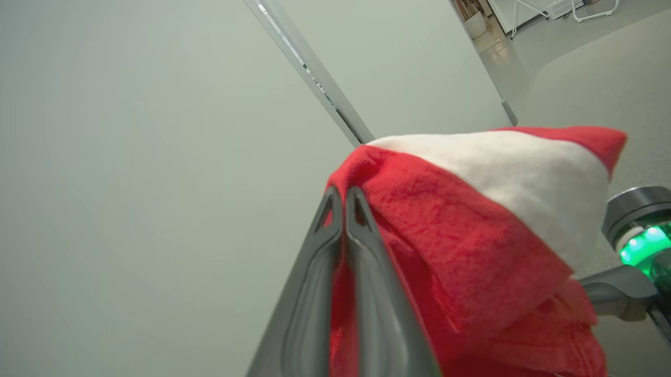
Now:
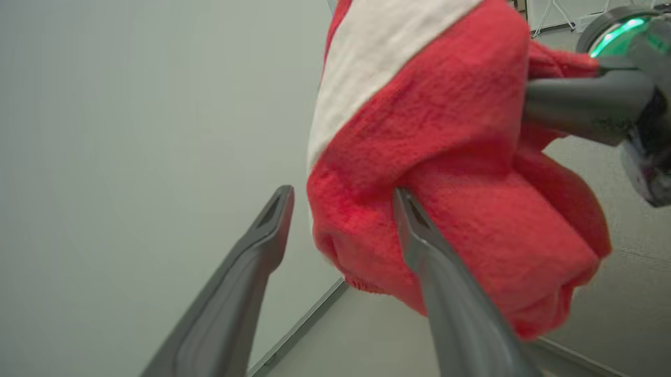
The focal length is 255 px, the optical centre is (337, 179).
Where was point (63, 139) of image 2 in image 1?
[130, 338]
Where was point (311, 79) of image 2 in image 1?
[325, 188]
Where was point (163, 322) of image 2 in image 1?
out of view
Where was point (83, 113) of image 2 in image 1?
[142, 308]
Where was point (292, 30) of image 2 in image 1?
[297, 156]
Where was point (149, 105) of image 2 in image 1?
[195, 276]
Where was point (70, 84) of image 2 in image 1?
[127, 287]
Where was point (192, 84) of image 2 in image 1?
[227, 240]
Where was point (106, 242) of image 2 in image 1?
out of view
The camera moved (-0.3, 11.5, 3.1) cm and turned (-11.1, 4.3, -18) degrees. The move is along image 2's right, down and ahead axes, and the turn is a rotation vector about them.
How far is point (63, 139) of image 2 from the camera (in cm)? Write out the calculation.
Same point in image 1: (130, 338)
Lens distortion: too large to triangulate
Depth by eye ≈ 33.5 cm
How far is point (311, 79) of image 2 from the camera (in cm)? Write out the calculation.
Same point in image 1: (325, 188)
Lens distortion: small
With the camera's turn undone = (325, 188) rotated by (11.1, -4.3, 18) degrees = (311, 132)
Parallax in y = 132 − 79 = 53 px
Pixels from centre = 132 − 179 = -47 px
Depth = (focal length × move down − pixels from centre × move ahead) / parallax = (255 × 11.5 − (-47) × 3.1) / 53 = (2932.5 − (-145.7)) / 53 = 3078.2 / 53 = 58.1 cm
